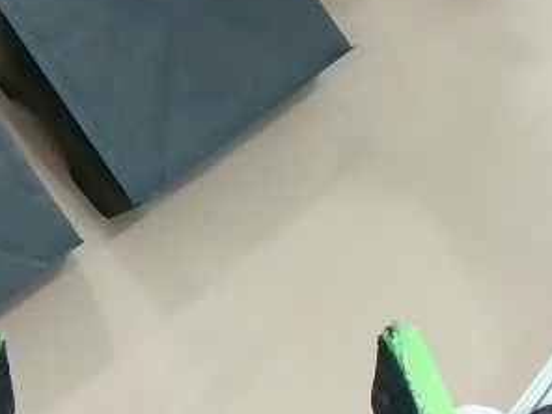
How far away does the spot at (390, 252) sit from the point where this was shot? Around 52.8 cm.
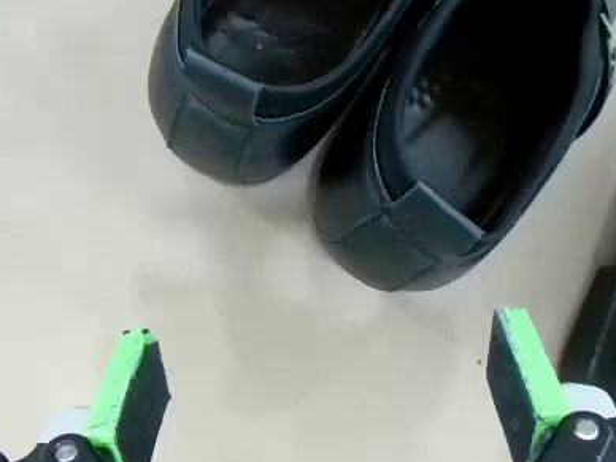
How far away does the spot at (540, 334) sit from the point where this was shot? Around 26.3 cm.
